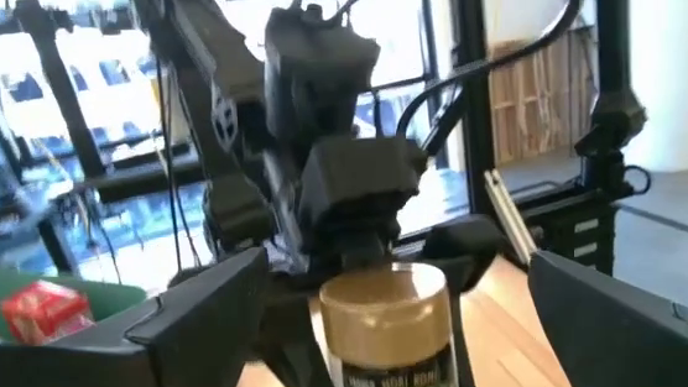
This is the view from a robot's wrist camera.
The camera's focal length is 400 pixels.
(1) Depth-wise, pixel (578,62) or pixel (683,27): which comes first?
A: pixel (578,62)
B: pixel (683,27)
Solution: B
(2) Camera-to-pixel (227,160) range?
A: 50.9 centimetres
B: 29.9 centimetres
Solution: A
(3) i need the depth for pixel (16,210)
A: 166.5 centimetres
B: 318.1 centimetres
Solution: A
